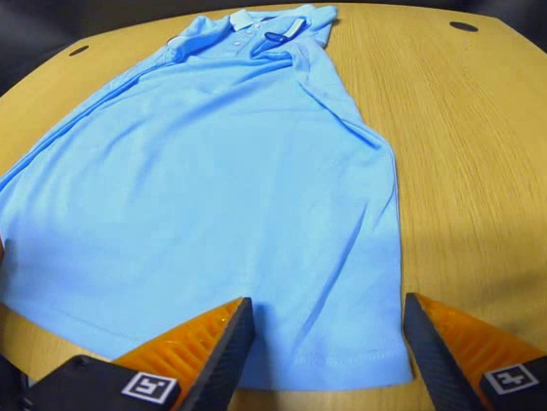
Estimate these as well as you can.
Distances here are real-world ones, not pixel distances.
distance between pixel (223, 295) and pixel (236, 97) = 21.4 cm
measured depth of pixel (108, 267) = 18.7 cm
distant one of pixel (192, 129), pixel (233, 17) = Pixel (233, 17)
